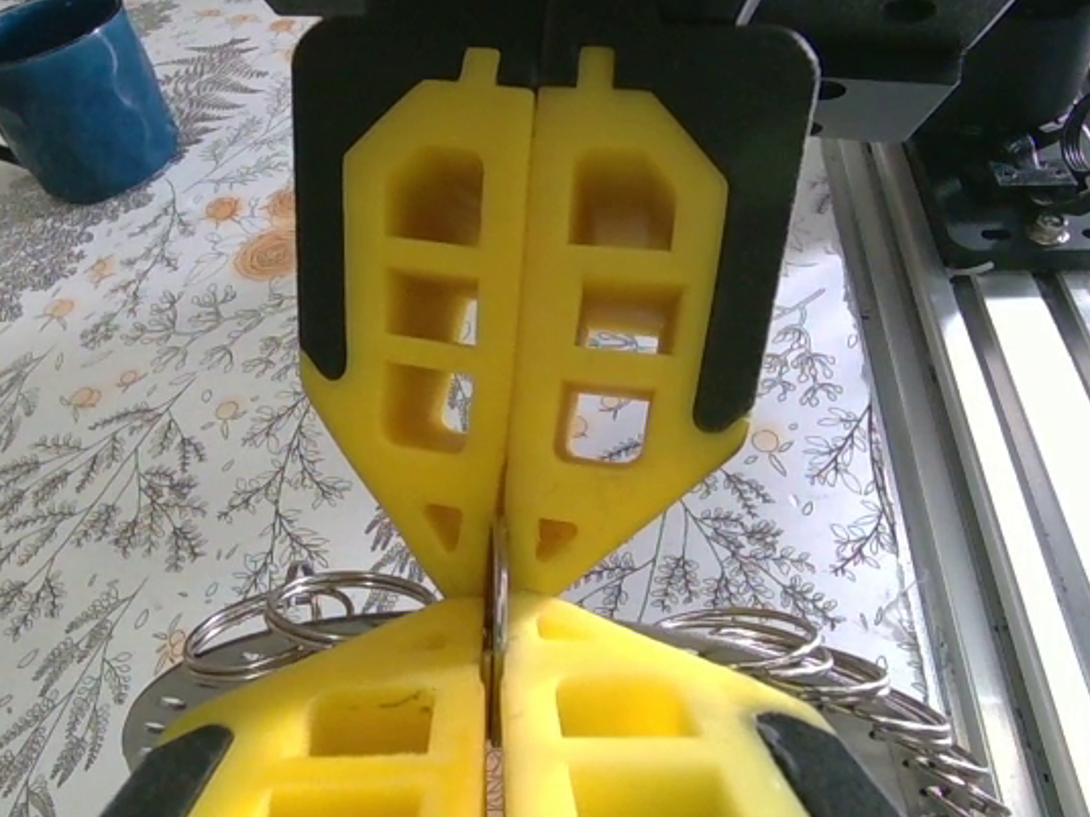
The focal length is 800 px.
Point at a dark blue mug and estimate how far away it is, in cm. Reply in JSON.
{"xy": [56, 66], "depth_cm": 37.8}
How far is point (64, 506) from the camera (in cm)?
29.3
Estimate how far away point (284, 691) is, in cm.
6.9
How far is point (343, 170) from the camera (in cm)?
8.5
